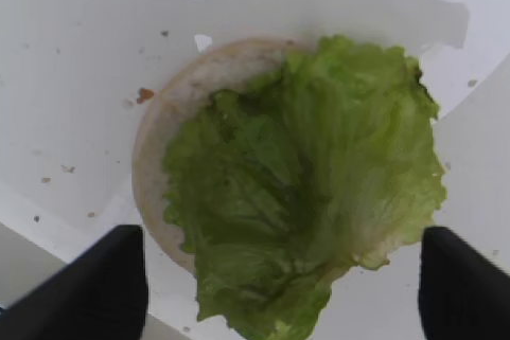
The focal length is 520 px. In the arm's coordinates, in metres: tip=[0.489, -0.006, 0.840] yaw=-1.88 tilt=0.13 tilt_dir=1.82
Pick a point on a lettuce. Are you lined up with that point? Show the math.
Lettuce: pixel (305, 174)
Spot straight below the gripper: (292, 204)
Gap right in the picture ≈ 0.003 m
Gap up in the picture ≈ 0.007 m
Picture right, in the arm's axes = (cos(yaw), sin(yaw)) = (cos(-1.88), sin(-1.88)) = (-0.304, -0.953)
Picture up, in the arm's axes = (-sin(yaw), cos(yaw)) = (0.953, -0.304)
Move = gap right * picture right + gap up * picture up = 0.003 * (-0.304, -0.953) + 0.007 * (0.953, -0.304) = (0.006, -0.005) m
Target = tip + move = (0.489, -0.006) + (0.006, -0.005) = (0.495, -0.011) m
Length of the move = sqrt(0.006^2 + (-0.005)^2) = 0.008 m
Lined up (within 0.02 m)? 0.008 < 0.02, so yes
